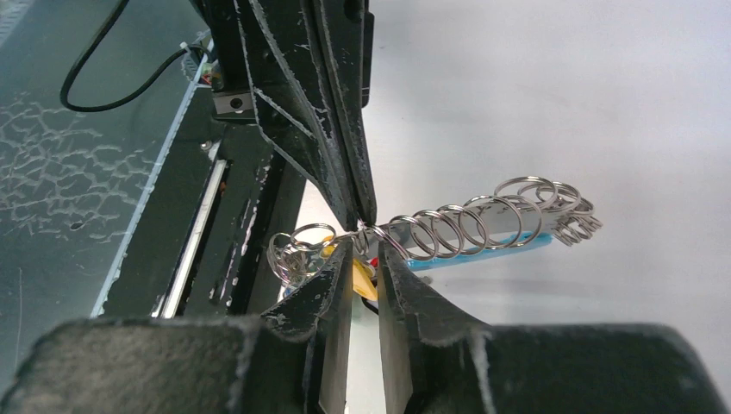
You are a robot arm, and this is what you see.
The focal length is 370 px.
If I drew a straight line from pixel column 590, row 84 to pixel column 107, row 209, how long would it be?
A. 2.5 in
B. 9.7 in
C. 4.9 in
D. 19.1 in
D.
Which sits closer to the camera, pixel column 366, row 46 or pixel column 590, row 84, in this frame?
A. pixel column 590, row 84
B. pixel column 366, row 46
B.
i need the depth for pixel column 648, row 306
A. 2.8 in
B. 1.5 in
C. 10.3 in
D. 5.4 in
C.
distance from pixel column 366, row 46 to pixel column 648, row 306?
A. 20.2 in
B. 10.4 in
B.
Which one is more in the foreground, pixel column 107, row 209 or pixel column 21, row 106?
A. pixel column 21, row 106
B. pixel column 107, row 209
B.
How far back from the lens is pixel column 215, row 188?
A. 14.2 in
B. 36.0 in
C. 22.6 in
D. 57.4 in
A.
